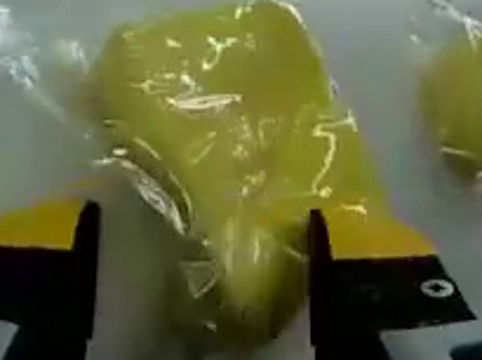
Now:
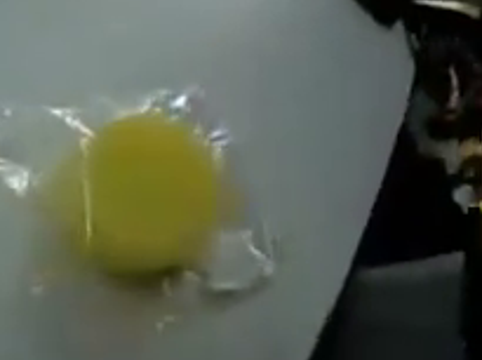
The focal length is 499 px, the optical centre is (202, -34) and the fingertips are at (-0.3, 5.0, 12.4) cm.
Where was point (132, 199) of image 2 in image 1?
out of view
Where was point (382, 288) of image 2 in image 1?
out of view
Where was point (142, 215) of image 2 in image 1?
out of view
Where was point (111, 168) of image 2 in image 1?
out of view
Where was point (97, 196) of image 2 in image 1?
out of view
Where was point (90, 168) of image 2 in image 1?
[478, 61]
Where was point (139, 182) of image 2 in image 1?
out of view
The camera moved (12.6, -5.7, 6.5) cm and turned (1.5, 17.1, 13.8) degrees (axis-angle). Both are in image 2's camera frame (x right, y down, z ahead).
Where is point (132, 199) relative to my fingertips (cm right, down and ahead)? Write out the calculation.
Same point in image 1: out of view, so can't triangulate
Depth by eye ≈ 19.5 cm
Right of the camera ≈ -3.0 cm
Down from the camera ≈ 9.9 cm
Offset = (right, down, depth) − fingertips = (-3.0, 9.9, 19.5) − (-0.3, 5.0, 12.4) = (-2.7, 4.9, 7.1) cm
If I closed now, would that point be between the fingertips? no
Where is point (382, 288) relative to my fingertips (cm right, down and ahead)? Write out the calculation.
Same point in image 1: out of view, so can't triangulate
Depth by eye ≈ 27.1 cm
Right of the camera ≈ 12.2 cm
Down from the camera ≈ 21.9 cm
Offset = (right, down, depth) − fingertips = (12.2, 21.9, 27.1) − (-0.3, 5.0, 12.4) = (12.5, 16.9, 14.7) cm
If I closed now, would that point be between the fingertips? no
